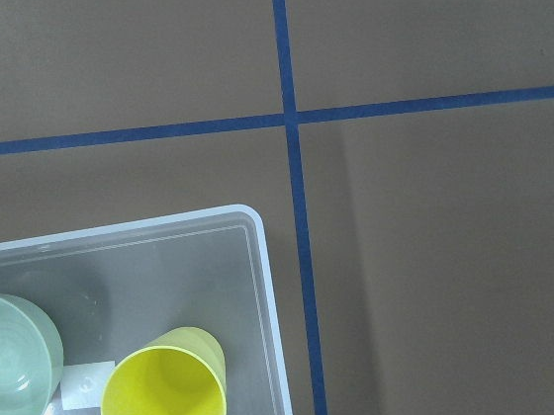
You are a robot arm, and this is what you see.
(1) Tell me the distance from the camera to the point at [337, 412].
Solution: 14.4 inches
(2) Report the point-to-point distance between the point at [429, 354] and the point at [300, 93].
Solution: 9.1 inches
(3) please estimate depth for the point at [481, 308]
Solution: 14.4 inches
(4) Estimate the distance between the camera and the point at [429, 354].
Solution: 14.4 inches
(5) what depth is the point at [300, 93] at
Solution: 14.3 inches
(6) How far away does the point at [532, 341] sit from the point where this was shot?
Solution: 14.5 inches
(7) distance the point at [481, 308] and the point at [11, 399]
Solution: 14.7 inches
